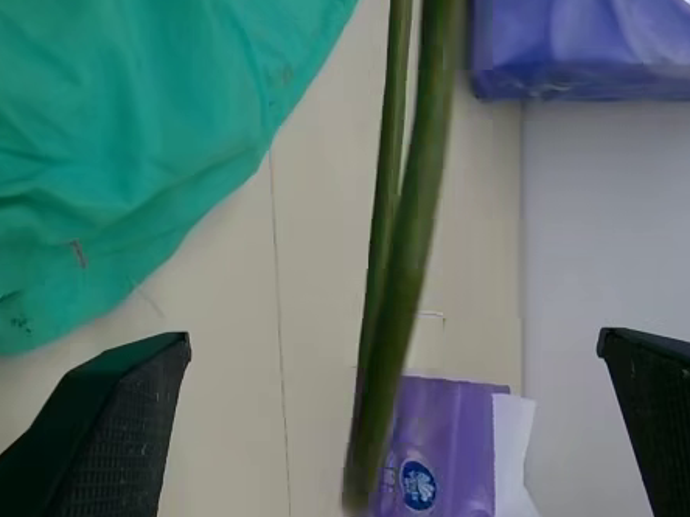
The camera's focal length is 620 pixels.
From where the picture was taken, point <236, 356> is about 0.255 metres away.
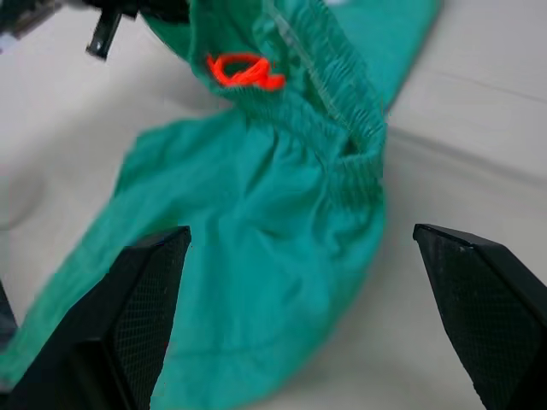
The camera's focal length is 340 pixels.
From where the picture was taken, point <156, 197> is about 0.249 metres away.
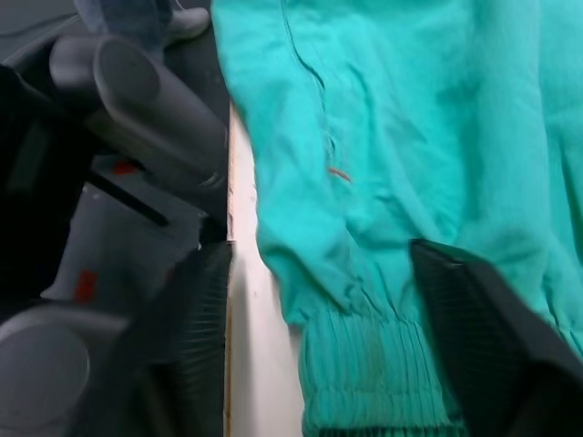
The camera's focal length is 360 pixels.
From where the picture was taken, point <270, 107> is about 0.127 metres away.
